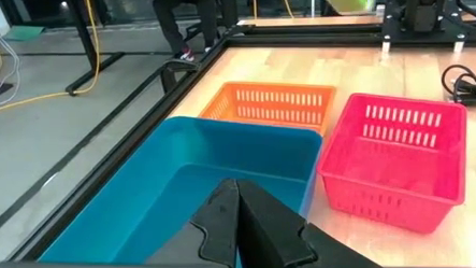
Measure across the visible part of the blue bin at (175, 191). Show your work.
Actual size ≈ 24.1 cm
Opposite edges: (83, 211), (321, 143)
Size in pixels = √((321 - 83)² + (211 - 143)²) = 248 px
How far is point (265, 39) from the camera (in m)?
0.74
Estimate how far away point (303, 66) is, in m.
0.63
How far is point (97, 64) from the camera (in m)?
3.01
